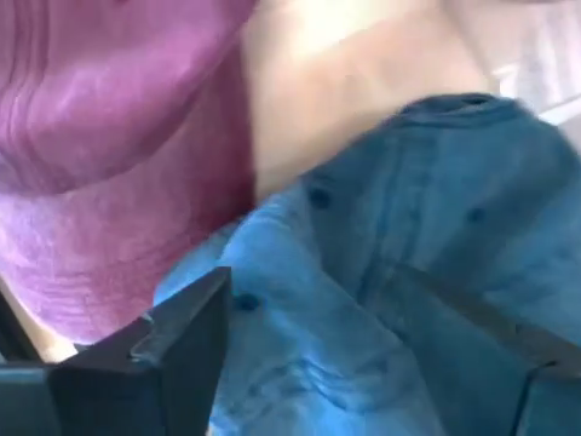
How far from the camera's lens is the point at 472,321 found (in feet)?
0.249

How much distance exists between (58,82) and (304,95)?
102mm

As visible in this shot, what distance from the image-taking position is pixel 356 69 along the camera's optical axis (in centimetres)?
18.3

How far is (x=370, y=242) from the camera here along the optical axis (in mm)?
131

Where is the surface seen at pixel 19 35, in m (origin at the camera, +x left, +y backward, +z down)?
(0.085, -0.123, -0.058)

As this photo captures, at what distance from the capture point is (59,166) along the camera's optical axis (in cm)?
13.4

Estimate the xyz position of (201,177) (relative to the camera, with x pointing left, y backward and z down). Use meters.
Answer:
(0.035, -0.156, -0.016)

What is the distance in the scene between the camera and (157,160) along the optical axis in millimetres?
145

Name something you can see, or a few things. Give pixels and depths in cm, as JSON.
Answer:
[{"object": "maroon hat", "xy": [107, 158], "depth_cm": 13.4}]

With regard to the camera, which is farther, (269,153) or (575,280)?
(269,153)

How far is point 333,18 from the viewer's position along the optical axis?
0.179 metres

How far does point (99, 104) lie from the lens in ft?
0.408

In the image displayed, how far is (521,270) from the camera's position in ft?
0.438

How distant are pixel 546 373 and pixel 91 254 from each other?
0.480ft

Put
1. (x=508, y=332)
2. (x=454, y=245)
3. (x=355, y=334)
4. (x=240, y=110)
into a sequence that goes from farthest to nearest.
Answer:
(x=240, y=110) → (x=454, y=245) → (x=355, y=334) → (x=508, y=332)

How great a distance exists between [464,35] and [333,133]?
7.6 centimetres

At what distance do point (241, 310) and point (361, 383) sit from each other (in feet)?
0.119

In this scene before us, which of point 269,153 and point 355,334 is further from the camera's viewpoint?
point 269,153
